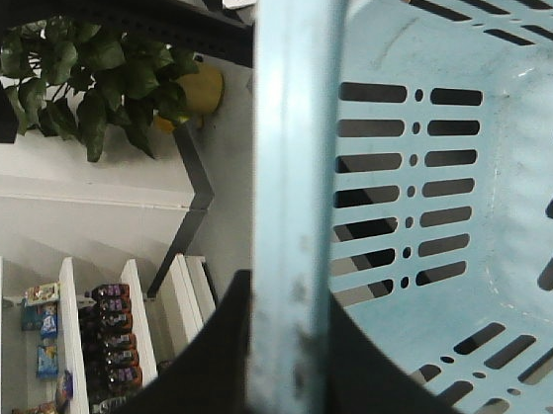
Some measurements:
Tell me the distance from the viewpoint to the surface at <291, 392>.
approx. 0.079 m
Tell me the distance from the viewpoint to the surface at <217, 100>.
approx. 2.603 m
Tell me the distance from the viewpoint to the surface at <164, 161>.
approx. 2.686 m
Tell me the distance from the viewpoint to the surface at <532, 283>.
approx. 0.289 m
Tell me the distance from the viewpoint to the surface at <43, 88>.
approx. 2.107 m
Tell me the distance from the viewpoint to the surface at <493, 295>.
approx. 0.304 m
